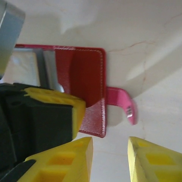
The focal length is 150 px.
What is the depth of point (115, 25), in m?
0.14
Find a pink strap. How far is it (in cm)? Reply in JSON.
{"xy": [121, 103], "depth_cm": 16.2}
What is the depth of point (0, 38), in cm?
8.5
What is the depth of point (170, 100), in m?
0.15
